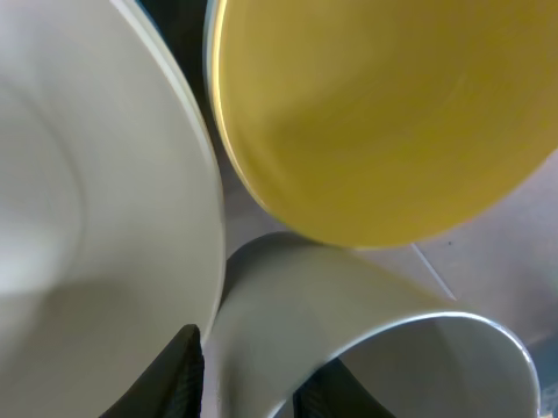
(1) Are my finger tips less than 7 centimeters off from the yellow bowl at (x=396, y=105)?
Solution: No
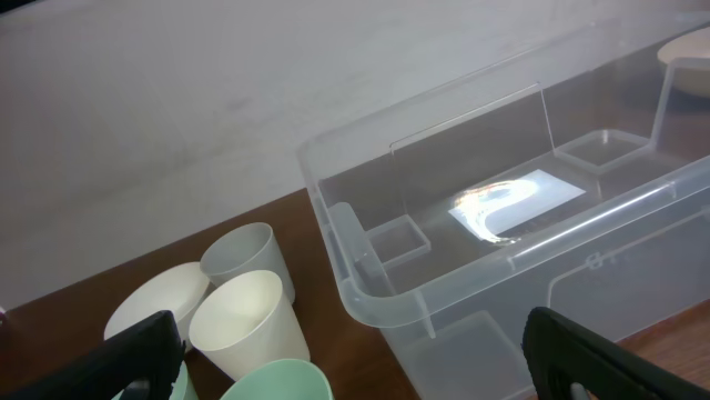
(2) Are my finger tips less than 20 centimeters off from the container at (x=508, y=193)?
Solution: No
